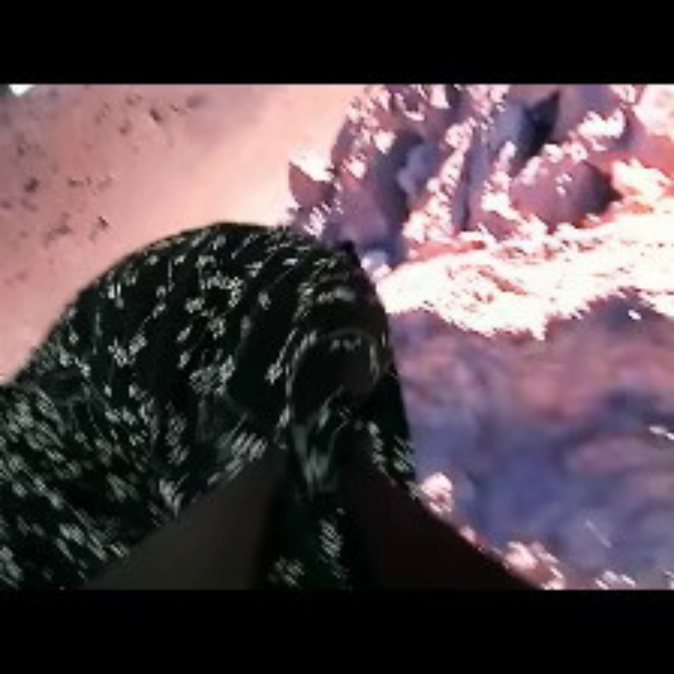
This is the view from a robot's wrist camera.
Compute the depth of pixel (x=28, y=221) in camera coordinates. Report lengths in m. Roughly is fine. 0.50 metres
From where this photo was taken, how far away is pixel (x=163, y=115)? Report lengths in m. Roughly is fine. 0.46 metres
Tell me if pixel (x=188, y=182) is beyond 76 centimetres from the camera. no
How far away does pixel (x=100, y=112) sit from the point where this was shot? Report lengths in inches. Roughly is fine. 19 inches
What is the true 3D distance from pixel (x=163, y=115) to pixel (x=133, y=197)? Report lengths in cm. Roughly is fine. 6 centimetres
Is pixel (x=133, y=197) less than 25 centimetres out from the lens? no
